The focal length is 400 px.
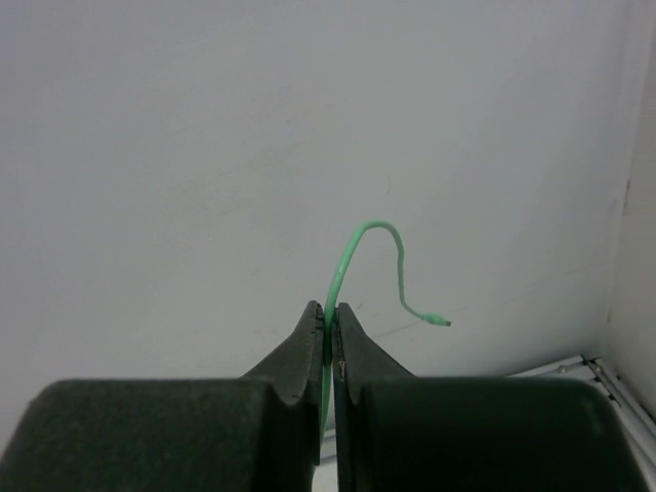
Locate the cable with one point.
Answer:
[343, 261]

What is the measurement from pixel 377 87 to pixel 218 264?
0.789ft

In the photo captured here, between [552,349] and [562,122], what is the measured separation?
37.5 cm

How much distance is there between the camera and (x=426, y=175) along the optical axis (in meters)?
0.412

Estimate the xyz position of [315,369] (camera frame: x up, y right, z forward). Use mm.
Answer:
(-25, -4, 86)

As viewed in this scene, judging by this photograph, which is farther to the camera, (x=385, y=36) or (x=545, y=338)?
(x=545, y=338)

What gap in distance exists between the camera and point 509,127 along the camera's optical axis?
39.7 centimetres

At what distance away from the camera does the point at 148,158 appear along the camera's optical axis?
14.08 inches

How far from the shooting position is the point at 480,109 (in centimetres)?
38.2

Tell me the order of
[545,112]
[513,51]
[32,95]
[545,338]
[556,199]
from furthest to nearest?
[545,338]
[556,199]
[545,112]
[513,51]
[32,95]

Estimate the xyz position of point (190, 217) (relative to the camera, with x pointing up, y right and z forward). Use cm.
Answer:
(3.1, -14.0, 39.7)

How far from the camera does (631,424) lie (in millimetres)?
543

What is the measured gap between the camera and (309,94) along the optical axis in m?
0.348

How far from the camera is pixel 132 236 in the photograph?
399 mm

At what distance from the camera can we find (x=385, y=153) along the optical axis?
39.1cm

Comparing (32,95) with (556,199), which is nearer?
(32,95)

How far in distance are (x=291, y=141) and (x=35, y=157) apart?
0.723 feet

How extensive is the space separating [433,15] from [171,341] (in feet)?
1.443
